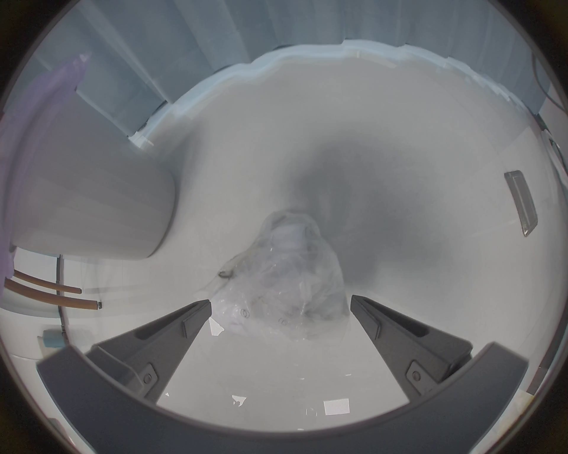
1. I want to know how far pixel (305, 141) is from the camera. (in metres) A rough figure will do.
Around 0.18 metres.
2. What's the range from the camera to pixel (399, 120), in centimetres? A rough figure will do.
Roughly 16 centimetres.
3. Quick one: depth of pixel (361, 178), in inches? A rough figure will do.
Roughly 6 inches from the viewpoint.
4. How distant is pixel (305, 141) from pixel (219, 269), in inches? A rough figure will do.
Roughly 7 inches in a straight line.
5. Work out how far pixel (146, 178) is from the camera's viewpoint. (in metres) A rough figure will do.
It's roughly 0.16 metres from the lens.
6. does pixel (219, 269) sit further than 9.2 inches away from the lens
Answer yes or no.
no
